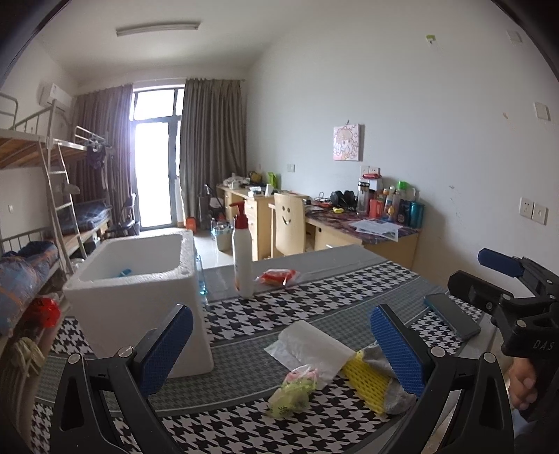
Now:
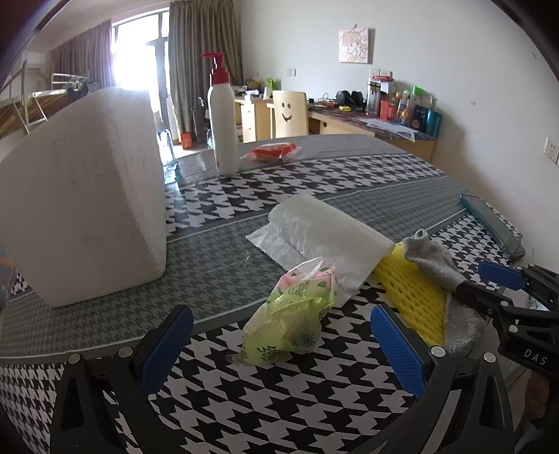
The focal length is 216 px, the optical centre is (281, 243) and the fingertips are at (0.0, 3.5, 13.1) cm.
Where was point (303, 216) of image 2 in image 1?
[300, 338]
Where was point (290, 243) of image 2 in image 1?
[292, 354]
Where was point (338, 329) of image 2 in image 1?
[319, 401]
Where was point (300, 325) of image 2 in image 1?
[298, 397]
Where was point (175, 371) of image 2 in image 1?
[228, 423]
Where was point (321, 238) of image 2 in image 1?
[310, 351]
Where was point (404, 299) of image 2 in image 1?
[359, 384]
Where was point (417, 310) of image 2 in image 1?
[367, 389]
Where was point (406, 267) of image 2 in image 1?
[363, 365]
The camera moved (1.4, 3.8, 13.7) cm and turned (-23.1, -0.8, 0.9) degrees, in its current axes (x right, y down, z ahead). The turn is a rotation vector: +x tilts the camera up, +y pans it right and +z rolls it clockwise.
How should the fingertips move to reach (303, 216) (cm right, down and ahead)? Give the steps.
Same point in image 1: (300, 338)
Lens distortion: too large to triangulate
Estimated depth ≈ 20.1 cm
Right of the camera = (x - centre x) * depth / focal length = (303 - 281) * 20.1 / 216 = 2.0 cm
Down from the camera = (y - centre y) * depth / focal length = (216 - 243) * 20.1 / 216 = -2.5 cm
Offset = (right, down, depth) - fingertips = (2.0, -2.5, 20.1) - (0.0, 3.5, 13.1) = (2.0, -6.0, 7.0) cm
Between the fingers? no
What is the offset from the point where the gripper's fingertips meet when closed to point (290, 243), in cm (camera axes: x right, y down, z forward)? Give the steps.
Same point in image 1: (292, 354)
Lens distortion: too large to triangulate
Estimated depth ≈ 19.9 cm
Right of the camera = (x - centre x) * depth / focal length = (290 - 281) * 19.9 / 216 = 0.8 cm
Down from the camera = (y - centre y) * depth / focal length = (243 - 243) * 19.9 / 216 = 0.0 cm
Offset = (right, down, depth) - fingertips = (0.8, 0.0, 19.9) - (0.0, 3.5, 13.1) = (0.8, -3.5, 6.8) cm
Between the fingers? no
